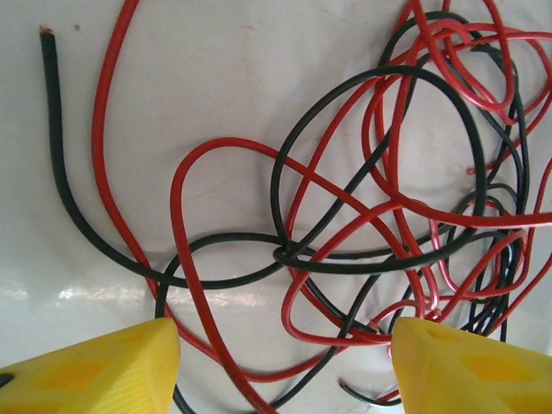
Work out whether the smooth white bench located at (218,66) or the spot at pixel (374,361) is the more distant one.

It would be the spot at pixel (374,361).

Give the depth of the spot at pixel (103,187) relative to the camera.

Depth: 0.107 m.

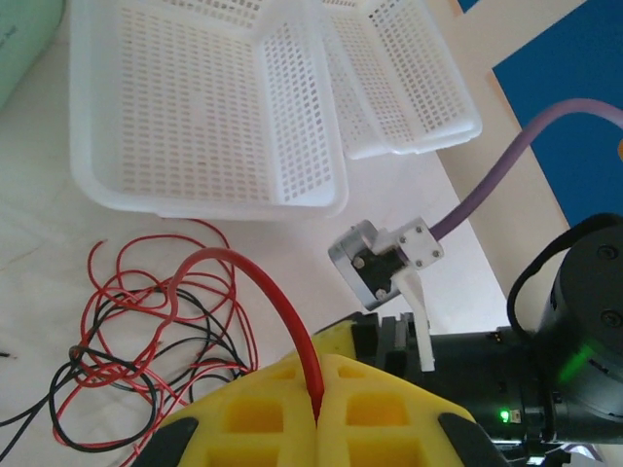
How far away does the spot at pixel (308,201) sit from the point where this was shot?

That's 0.448 m.

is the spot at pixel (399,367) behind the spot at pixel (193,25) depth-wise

No.

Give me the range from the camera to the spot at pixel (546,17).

It's roughly 0.582 m from the lens.

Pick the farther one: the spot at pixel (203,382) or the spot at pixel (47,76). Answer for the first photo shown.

The spot at pixel (203,382) is the more distant one.

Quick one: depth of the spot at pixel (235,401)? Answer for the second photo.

Looks like 0.070 m.

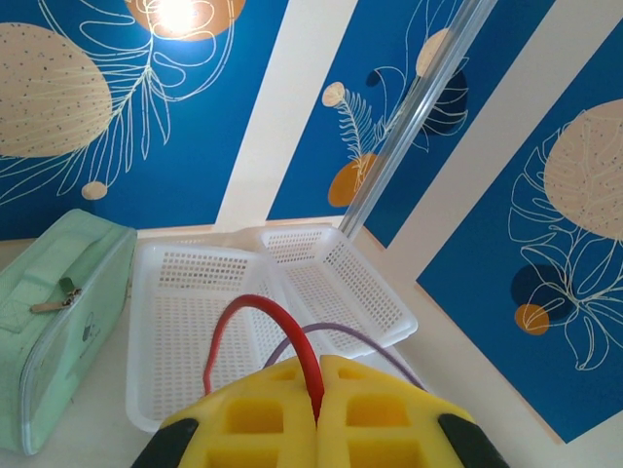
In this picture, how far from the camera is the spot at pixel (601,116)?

0.623 m, roughly.

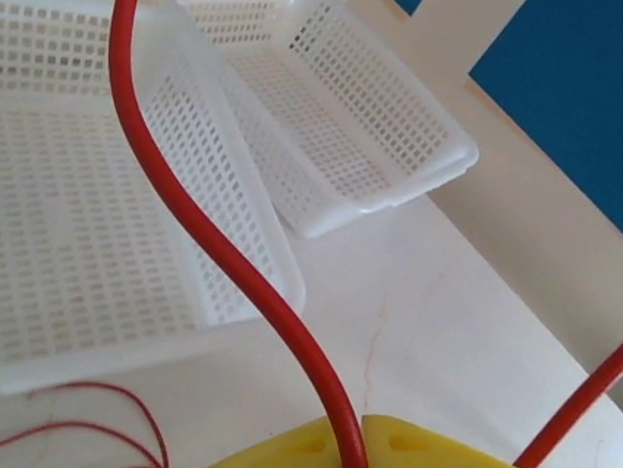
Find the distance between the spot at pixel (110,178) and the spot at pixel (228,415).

approx 0.239 m

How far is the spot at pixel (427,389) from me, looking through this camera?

I'd say 0.553 m.

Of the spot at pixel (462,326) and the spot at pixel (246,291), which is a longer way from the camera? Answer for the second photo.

I think the spot at pixel (462,326).

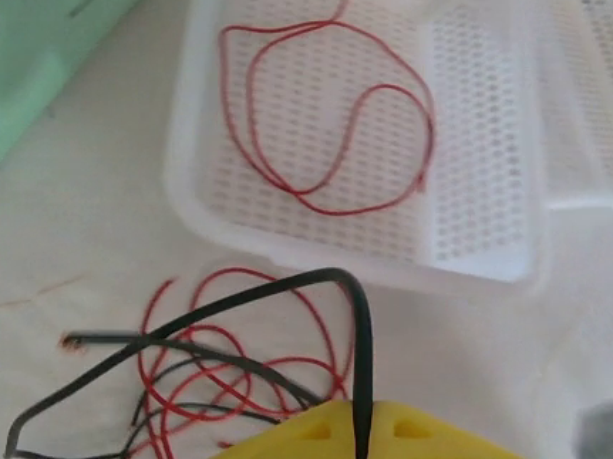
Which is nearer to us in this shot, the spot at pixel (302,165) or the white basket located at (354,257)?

Looks like the white basket located at (354,257).

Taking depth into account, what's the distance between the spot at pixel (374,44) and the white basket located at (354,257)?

Straight line: 0.266 m.

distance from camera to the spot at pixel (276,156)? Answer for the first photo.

Maybe 0.132 m.

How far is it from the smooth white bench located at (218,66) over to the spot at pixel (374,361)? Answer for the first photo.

Somewhere around 0.181 m.

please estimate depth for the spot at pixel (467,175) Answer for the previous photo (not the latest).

0.771 m.

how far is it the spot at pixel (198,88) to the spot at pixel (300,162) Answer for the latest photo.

~0.139 m

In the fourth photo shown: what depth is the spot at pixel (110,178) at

Depth: 0.535 m.

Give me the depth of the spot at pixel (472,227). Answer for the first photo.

0.102 m.

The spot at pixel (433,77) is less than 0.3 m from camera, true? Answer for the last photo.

No.

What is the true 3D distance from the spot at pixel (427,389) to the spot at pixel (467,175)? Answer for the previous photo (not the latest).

About 0.332 m, straight-line.

